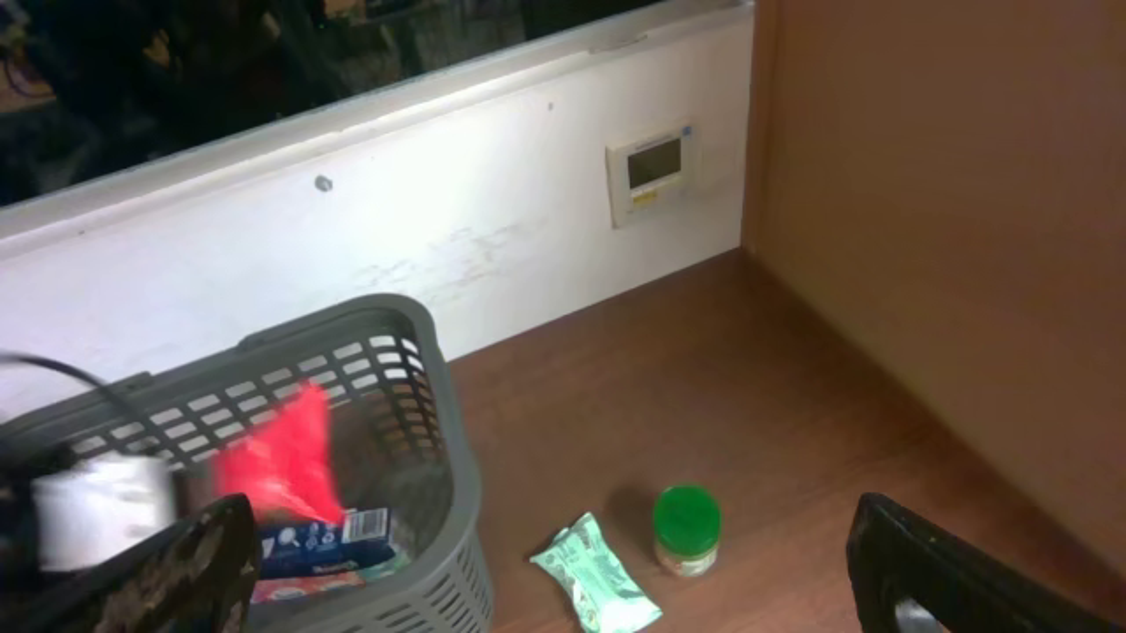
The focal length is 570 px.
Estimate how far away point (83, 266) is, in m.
0.592
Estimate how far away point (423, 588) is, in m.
0.358
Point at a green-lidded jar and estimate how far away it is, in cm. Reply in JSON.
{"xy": [687, 512], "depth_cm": 55.8}
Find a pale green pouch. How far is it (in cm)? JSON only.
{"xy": [569, 565], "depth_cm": 58.9}
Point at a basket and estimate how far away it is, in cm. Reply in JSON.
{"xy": [358, 349], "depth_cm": 59.2}
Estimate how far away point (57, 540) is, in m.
0.337
